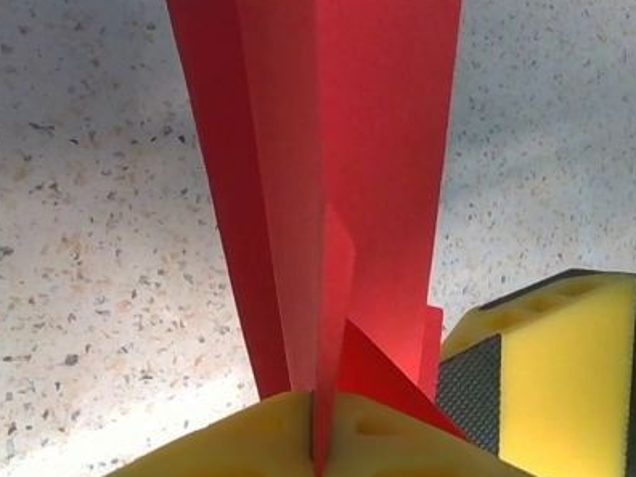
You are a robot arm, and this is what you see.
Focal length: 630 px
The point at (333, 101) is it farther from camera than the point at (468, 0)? no
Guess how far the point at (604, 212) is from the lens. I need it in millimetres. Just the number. 364
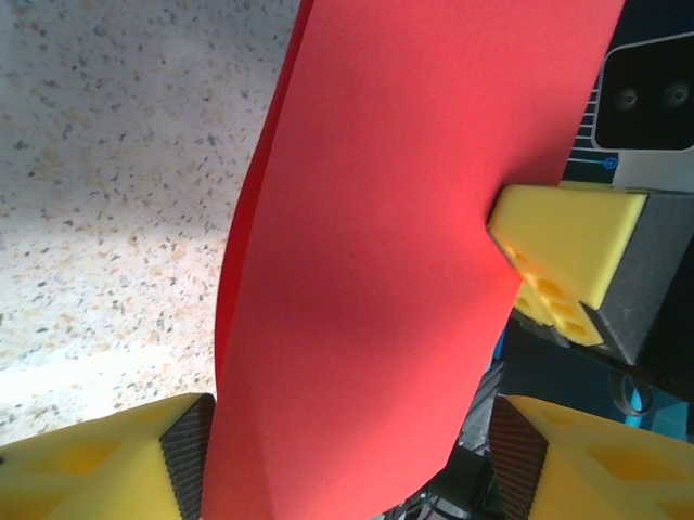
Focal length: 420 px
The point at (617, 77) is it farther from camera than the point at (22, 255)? yes
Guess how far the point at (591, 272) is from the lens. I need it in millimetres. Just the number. 118
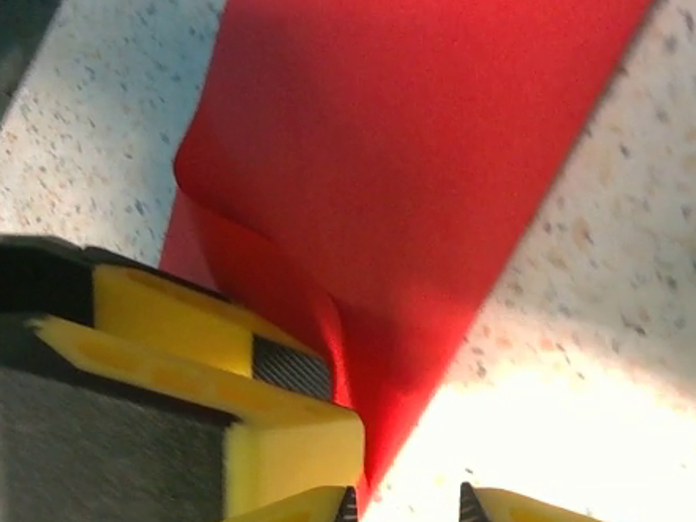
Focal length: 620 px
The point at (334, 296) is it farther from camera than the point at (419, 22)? yes
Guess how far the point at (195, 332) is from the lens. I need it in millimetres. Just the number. 151
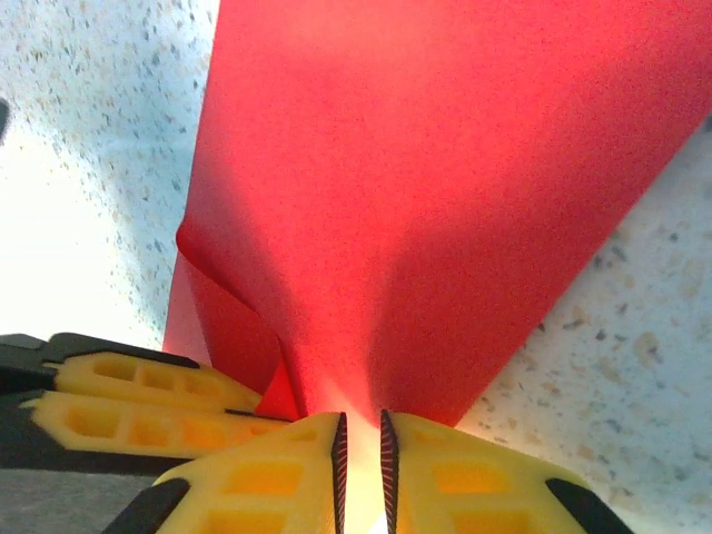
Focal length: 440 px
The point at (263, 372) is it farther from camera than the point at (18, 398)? yes
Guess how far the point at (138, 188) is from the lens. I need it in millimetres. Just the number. 146
